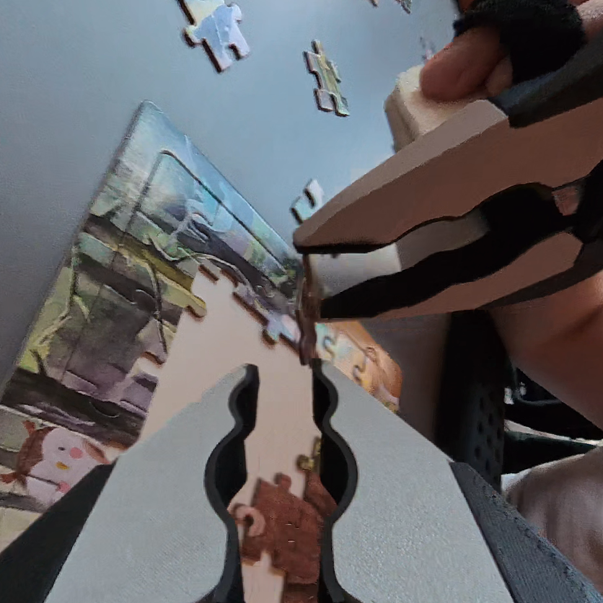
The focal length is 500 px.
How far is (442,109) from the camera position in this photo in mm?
172

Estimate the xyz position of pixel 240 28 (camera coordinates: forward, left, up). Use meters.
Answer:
(0.282, 0.031, 0.126)

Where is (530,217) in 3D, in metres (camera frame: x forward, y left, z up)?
(0.191, -0.081, 0.025)

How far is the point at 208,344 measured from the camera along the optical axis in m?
0.20

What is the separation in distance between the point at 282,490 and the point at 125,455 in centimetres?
13.6

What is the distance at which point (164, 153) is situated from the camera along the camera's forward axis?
0.704 feet

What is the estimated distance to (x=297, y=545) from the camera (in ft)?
0.69

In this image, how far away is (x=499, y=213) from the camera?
0.648 feet

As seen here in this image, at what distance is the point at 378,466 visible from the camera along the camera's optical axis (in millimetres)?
90

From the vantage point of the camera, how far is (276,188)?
272 mm

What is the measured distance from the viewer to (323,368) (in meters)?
0.13

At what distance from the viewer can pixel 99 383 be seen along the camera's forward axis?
16.0cm

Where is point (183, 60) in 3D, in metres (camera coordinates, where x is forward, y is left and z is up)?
(0.240, 0.051, 0.096)
